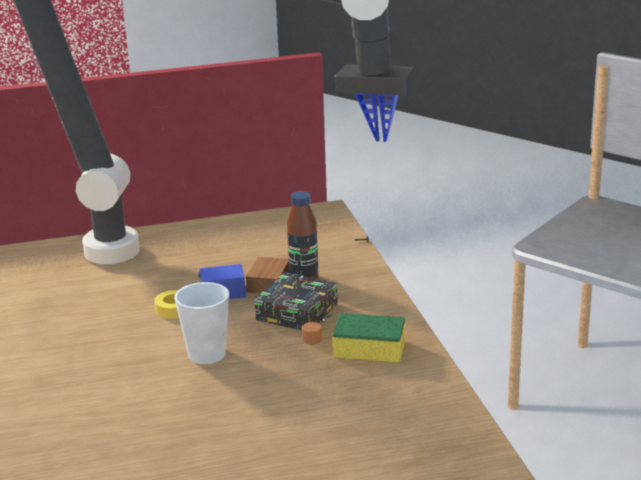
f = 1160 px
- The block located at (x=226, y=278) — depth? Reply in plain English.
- I'd say 1.8m.
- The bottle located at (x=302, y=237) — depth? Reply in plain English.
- I'd say 1.8m.
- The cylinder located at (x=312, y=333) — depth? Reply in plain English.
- I'd say 1.7m.
